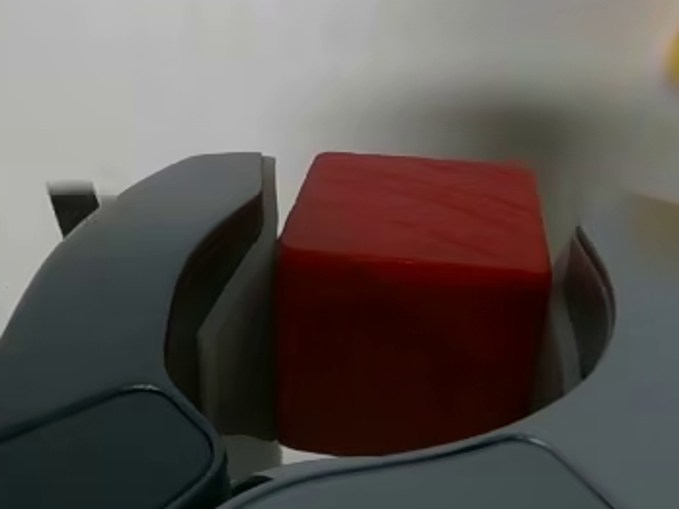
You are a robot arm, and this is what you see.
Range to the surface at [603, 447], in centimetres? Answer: It's roughly 6.7 centimetres from the lens.
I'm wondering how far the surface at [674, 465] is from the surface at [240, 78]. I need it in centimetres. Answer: roughly 21.0 centimetres
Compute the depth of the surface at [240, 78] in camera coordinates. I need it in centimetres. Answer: Looks like 25.2 centimetres.
